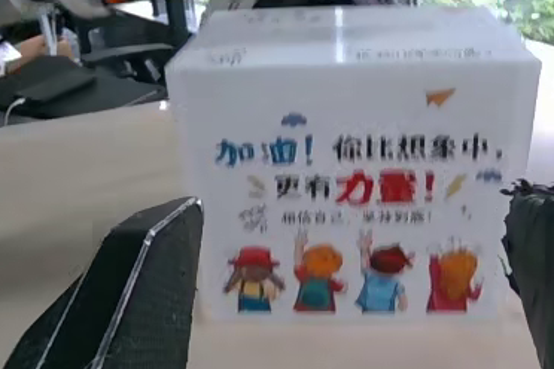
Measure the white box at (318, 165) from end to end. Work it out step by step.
True span: about 15.5 cm
Edge pixels: (185, 168), (526, 161)
Span in the image = sqrt((526 - 185)^2 + (168 - 161)^2) = 341 px
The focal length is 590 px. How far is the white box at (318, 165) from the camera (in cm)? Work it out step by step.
Distance from the camera = focal length * true span / span in the image = 590 * 15.5 / 341 = 26.8 cm
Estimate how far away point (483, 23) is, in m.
0.29
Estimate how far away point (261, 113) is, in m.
0.26
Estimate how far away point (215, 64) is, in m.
0.26
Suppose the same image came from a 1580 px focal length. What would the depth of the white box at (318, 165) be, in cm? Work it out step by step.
Distance from the camera = focal length * true span / span in the image = 1580 * 15.5 / 341 = 71.8 cm
